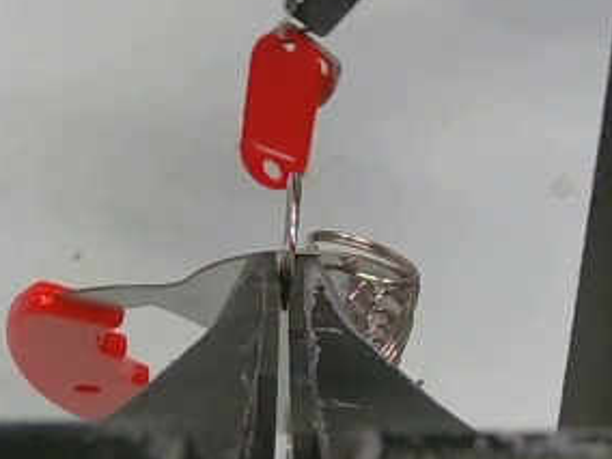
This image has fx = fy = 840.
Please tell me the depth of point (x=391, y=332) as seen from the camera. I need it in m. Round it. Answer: 0.16 m.
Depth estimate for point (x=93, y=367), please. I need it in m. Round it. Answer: 0.19 m.
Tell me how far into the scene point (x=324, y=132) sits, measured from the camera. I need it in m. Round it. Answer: 0.46 m.
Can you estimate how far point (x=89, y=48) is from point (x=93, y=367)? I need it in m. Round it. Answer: 0.33 m.
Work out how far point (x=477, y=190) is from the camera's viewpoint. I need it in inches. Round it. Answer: 18 in.
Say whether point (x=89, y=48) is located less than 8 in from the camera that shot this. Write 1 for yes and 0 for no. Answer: 0
